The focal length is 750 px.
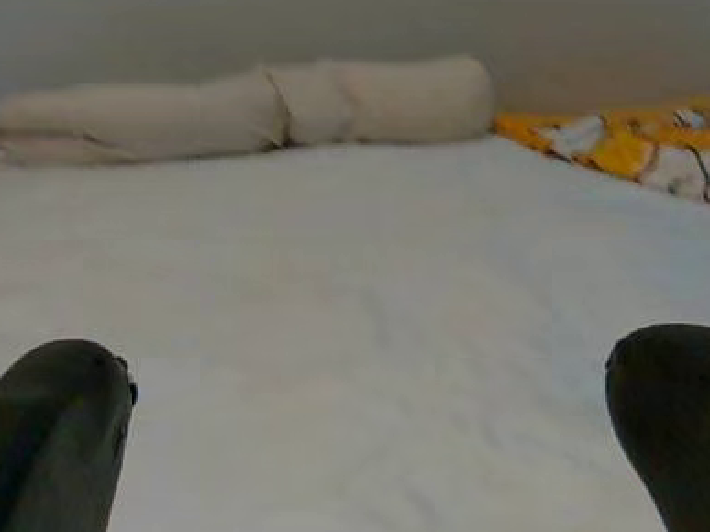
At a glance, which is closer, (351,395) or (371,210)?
(351,395)

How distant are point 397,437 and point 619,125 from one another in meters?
0.859

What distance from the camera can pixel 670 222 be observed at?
0.845 m

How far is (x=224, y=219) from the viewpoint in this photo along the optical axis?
891mm

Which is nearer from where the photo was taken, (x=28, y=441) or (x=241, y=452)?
(x=28, y=441)

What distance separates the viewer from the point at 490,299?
645 millimetres

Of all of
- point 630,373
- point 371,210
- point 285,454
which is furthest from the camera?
point 371,210

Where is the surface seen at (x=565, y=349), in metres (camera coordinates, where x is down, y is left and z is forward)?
(0.062, -0.154, 0.552)

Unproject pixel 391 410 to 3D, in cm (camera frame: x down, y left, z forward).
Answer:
(9.4, -2.3, 47.7)

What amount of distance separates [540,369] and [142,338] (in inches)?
12.09

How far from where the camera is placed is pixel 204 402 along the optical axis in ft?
1.601

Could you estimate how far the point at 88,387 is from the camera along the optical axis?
0.279 ft

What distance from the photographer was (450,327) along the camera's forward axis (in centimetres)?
59.5

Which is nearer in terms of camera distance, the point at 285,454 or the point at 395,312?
the point at 285,454

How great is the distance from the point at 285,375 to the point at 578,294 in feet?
0.922

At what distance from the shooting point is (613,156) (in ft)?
3.464

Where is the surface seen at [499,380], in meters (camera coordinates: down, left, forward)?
(0.079, -0.098, 0.509)

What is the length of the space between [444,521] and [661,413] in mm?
302

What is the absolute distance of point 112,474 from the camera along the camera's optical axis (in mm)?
94

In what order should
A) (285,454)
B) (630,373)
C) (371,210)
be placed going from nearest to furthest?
(630,373) < (285,454) < (371,210)

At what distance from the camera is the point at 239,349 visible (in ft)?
1.845

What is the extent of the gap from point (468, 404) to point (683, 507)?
39.7 cm

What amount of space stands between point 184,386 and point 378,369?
0.138 meters
